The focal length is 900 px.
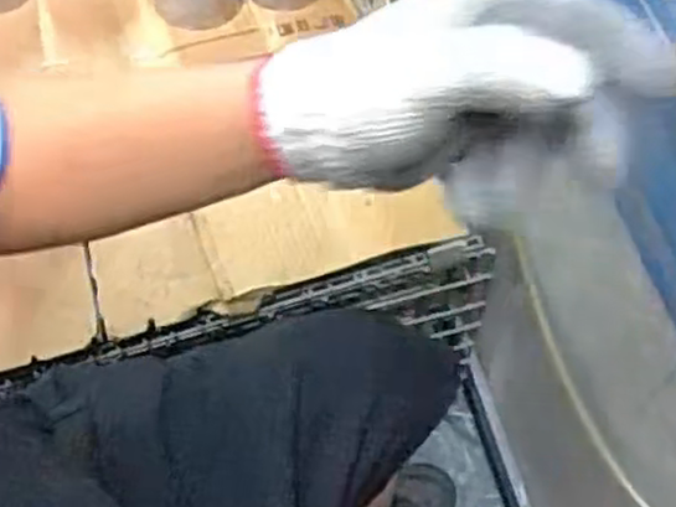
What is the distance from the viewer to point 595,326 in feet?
2.542

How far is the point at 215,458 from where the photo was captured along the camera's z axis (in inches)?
25.77

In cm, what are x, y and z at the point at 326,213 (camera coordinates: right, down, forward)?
(-1.1, -3.6, 83.8)

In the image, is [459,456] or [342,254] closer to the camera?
[342,254]

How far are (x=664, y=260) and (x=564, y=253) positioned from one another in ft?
0.628

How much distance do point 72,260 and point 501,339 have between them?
51.8 cm

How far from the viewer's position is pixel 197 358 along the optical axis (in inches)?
27.65

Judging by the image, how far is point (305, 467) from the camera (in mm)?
665

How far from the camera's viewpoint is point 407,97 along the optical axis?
1.190 feet

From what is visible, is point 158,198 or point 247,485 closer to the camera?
point 158,198

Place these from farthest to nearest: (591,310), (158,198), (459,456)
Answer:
(459,456), (591,310), (158,198)

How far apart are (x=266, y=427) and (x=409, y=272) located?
0.839ft

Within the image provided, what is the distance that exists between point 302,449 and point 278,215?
0.810ft

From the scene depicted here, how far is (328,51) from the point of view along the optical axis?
1.296ft

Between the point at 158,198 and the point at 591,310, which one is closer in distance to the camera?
the point at 158,198

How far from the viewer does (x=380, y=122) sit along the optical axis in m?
0.374

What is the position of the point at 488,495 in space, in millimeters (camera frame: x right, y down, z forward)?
(207, 336, 1230)

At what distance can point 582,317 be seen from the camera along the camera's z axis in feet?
2.603

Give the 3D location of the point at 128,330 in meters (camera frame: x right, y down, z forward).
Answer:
(-0.181, 0.067, 0.766)

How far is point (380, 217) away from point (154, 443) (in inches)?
13.58

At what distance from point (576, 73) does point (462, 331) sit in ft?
2.266

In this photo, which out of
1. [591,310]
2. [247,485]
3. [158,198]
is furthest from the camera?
[591,310]

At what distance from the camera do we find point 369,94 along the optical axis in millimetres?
374
